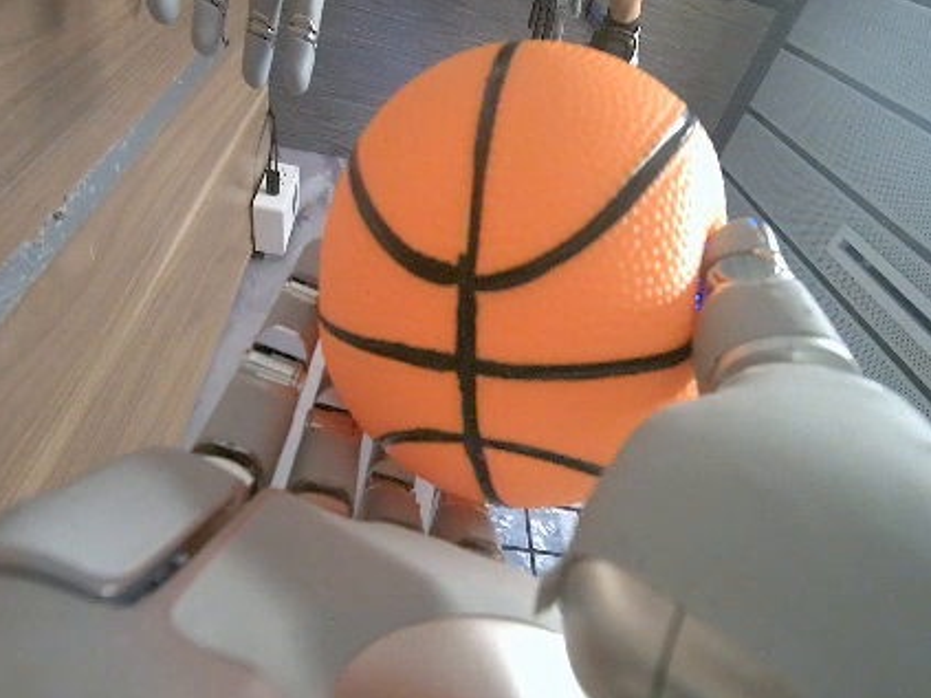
From this photo, how wide is the ball (inches)? Roughly is fine.
3in

How far does the ball lie from the point of view of this shot (inches)? Roughly is fine.
3in

